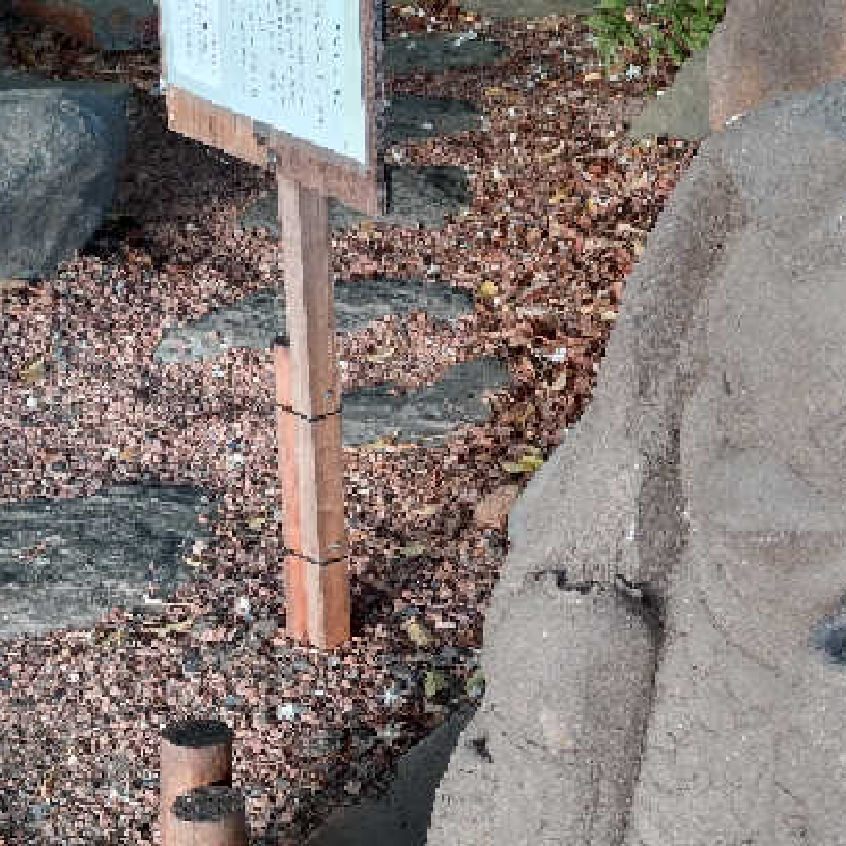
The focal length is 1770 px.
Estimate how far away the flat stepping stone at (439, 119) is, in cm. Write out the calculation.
Endpoints: (383, 119), (482, 119)
Physical size ≈ 37.4 cm
Size in pixels = 482 - 383 = 99 px
Depth = focal length × physical size / size in pixels = 1770 × 37.4 / 99 = 668.7 cm
